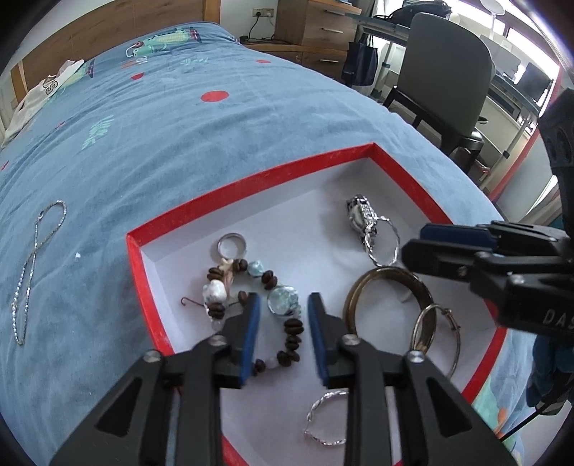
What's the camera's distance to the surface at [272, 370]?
11.0 centimeters

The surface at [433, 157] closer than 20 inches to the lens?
Yes

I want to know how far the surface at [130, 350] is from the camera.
9.7 centimeters

